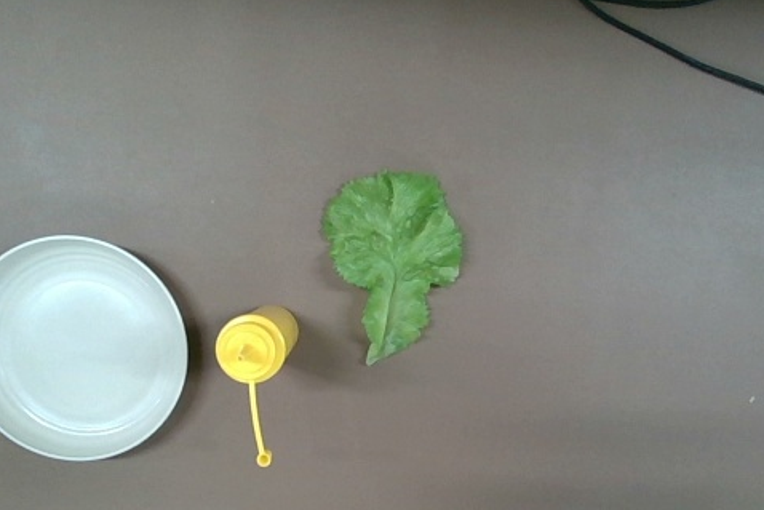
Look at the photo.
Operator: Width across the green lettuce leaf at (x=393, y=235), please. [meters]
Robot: 0.11m, roughly.
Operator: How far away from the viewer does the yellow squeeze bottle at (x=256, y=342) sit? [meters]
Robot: Around 0.41m.
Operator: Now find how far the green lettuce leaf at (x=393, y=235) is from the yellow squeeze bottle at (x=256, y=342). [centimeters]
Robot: The distance is about 19cm.
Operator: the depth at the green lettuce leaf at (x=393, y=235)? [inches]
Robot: That's 21in.
